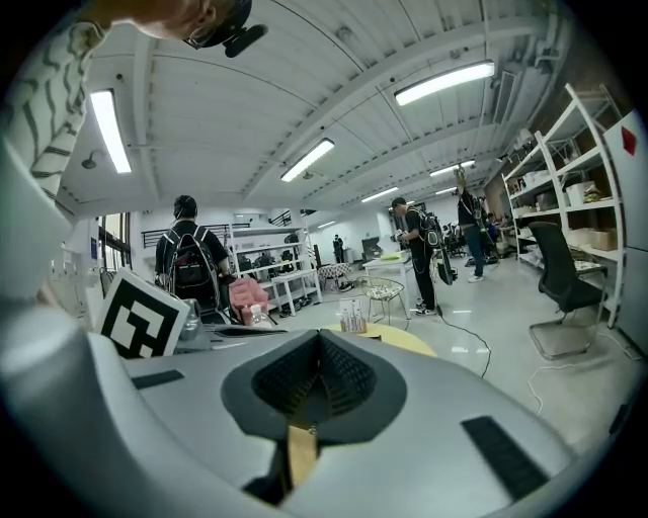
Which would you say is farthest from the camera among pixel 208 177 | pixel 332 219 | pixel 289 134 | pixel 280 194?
pixel 332 219

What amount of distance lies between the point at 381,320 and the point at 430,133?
11.407ft

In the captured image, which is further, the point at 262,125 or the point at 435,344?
the point at 262,125

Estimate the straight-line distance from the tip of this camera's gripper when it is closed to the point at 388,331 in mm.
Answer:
544

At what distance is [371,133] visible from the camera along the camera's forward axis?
2.136 m

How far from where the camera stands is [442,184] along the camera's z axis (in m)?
3.986

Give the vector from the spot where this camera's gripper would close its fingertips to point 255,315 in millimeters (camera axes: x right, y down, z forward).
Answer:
(-200, 127, 327)

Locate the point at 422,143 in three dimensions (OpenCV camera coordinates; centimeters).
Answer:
(194.0, -221.4, 226.9)

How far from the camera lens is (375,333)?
53.5 centimetres

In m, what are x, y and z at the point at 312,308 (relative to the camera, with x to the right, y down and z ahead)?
(-0.209, 1.016, 2.944)

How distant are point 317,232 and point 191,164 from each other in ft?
12.375

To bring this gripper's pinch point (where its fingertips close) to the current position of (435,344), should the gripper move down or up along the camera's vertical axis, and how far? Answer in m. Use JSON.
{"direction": "down", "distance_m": 0.818}

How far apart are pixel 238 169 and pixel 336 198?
2.972 m

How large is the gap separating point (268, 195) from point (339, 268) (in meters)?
2.703

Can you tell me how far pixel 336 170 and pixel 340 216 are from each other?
5.496 feet

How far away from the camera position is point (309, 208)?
443.8 cm

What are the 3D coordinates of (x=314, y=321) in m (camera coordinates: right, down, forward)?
(-0.138, 1.043, 2.369)

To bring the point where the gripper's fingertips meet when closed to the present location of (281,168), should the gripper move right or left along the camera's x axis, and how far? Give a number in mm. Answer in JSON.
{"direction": "left", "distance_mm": 805}

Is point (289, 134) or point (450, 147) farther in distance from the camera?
point (450, 147)

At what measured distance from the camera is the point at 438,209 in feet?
14.324

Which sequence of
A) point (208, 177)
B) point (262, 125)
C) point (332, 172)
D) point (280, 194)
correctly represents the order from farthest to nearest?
point (280, 194) → point (332, 172) → point (208, 177) → point (262, 125)

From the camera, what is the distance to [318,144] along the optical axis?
183.6 cm

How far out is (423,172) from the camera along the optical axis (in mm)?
3842

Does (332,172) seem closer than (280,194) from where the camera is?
Yes

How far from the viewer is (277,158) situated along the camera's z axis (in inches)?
86.42

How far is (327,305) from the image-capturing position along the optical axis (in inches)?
116.97

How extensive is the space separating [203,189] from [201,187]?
97 mm
